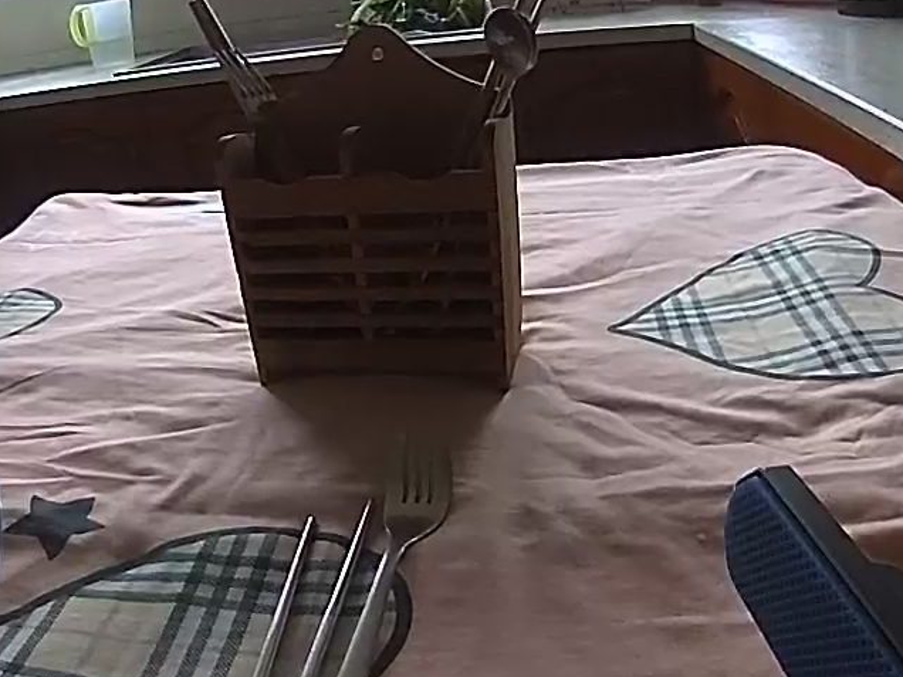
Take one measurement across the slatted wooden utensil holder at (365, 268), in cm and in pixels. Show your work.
True size ~ 15.0 cm
Edge pixels: (237, 271), (519, 250)
Size in pixels = sqrt((519 - 237)**2 + (271 - 250)**2) = 283 px
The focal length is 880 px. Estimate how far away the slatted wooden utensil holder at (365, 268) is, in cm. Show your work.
Distance = focal length * true size / size in pixels = 880 * 15.0 / 283 = 46.6 cm
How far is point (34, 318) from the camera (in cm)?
60.9
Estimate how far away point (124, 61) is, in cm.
206.8
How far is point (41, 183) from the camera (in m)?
1.80
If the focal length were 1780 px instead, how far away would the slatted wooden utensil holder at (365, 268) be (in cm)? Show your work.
Distance = focal length * true size / size in pixels = 1780 * 15.0 / 283 = 94.3 cm
